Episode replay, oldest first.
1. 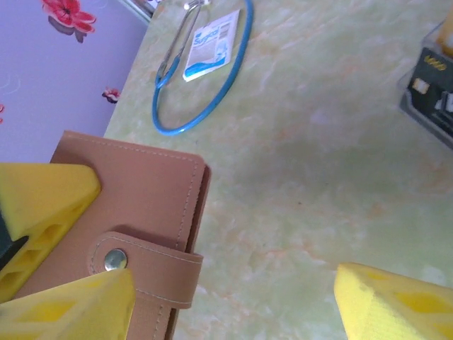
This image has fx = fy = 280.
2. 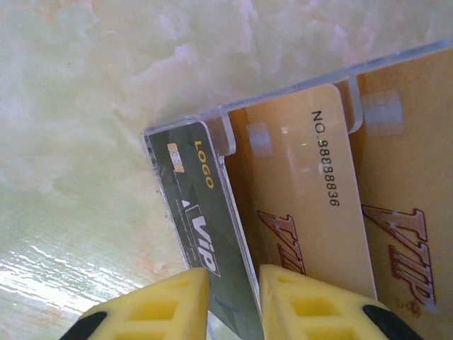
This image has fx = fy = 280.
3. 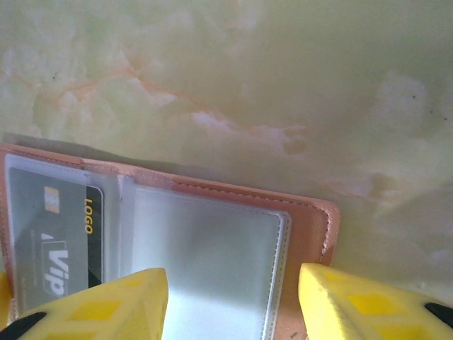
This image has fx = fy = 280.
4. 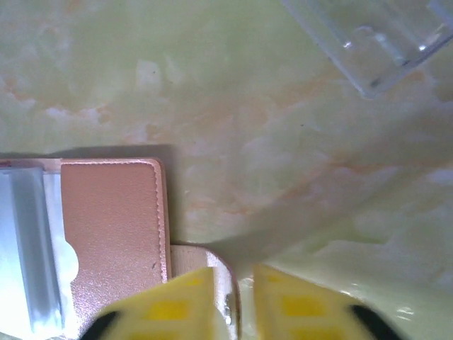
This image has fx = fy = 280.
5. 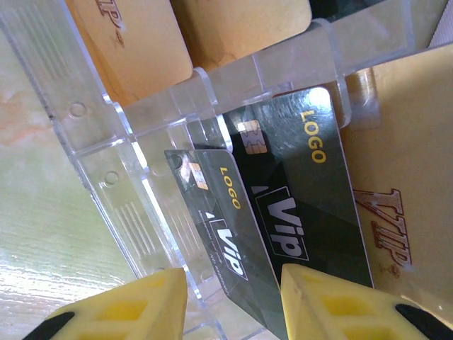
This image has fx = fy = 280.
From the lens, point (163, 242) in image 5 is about 16 cm away.
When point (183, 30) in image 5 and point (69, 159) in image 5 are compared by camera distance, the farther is point (69, 159) in image 5.
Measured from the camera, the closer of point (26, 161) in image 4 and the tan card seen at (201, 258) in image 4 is the tan card seen at (201, 258) in image 4.
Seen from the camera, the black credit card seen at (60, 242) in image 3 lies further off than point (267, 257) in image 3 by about 3 cm.
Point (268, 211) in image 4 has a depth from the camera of 11 cm.
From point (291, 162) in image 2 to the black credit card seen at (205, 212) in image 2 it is 4 cm.
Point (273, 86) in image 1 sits 33 cm from the camera.
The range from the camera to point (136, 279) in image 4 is 13 cm.
